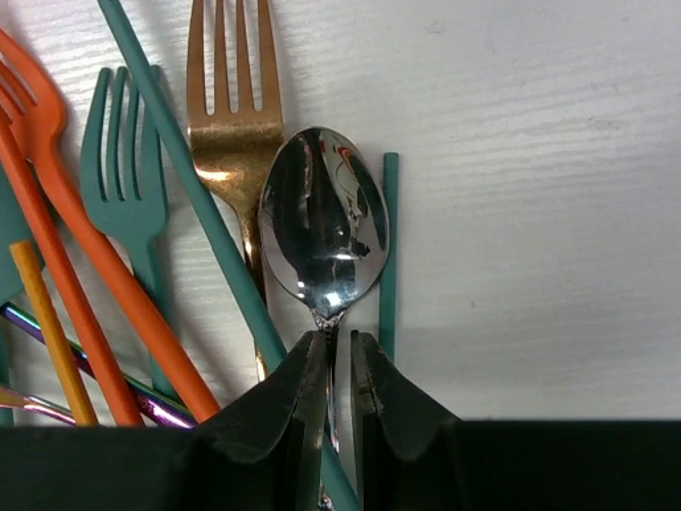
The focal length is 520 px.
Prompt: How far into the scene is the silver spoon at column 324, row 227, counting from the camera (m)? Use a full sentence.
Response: Measured from the camera, the silver spoon at column 324, row 227 is 0.126m away.

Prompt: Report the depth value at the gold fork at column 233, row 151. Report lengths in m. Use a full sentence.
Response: The range from the camera to the gold fork at column 233, row 151 is 0.134m.

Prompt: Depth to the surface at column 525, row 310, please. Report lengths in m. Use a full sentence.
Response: Along the camera's viewing axis, the surface at column 525, row 310 is 0.150m out.

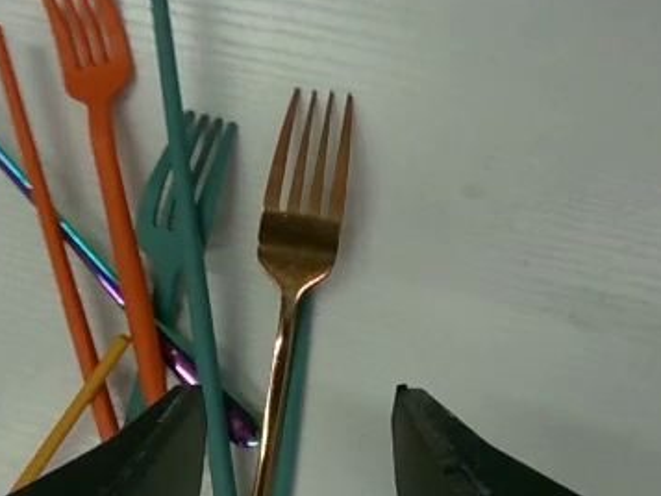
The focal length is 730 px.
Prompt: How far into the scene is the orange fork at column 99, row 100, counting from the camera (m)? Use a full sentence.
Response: Measured from the camera, the orange fork at column 99, row 100 is 0.225m away.

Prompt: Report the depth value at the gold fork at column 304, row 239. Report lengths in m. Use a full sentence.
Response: The range from the camera to the gold fork at column 304, row 239 is 0.215m.

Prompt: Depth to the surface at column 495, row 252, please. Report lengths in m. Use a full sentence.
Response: Along the camera's viewing axis, the surface at column 495, row 252 is 0.221m out.

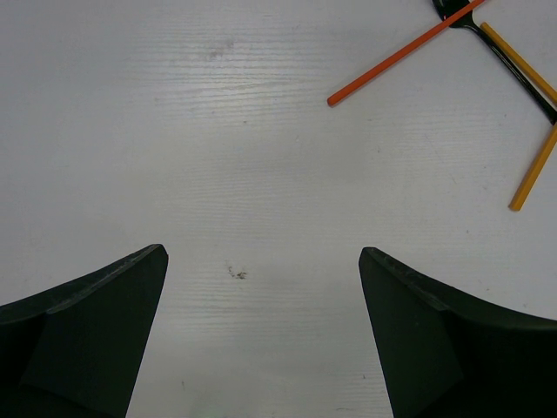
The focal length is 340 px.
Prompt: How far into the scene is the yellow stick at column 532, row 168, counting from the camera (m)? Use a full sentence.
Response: Measured from the camera, the yellow stick at column 532, row 168 is 0.274m away.

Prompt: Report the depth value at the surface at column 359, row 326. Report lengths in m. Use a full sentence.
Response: The range from the camera to the surface at column 359, row 326 is 0.296m.

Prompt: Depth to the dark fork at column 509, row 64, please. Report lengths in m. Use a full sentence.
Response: Along the camera's viewing axis, the dark fork at column 509, row 64 is 0.265m out.

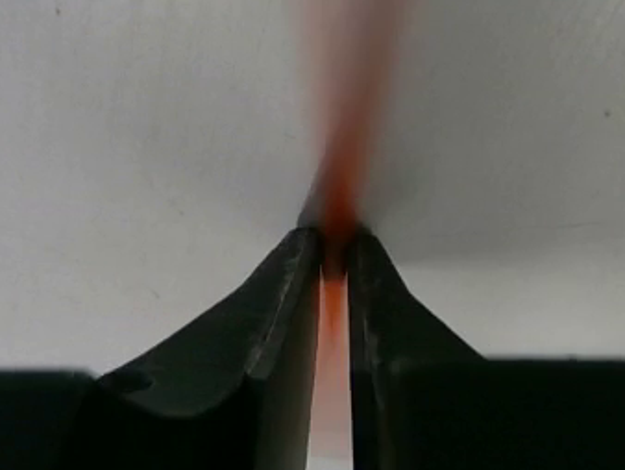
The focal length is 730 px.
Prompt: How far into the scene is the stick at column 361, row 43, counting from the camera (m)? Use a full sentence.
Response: Measured from the camera, the stick at column 361, row 43 is 0.108m away.

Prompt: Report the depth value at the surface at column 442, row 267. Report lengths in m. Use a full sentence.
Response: The range from the camera to the surface at column 442, row 267 is 0.147m.

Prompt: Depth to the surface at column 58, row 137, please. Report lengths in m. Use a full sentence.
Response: Along the camera's viewing axis, the surface at column 58, row 137 is 0.135m out.

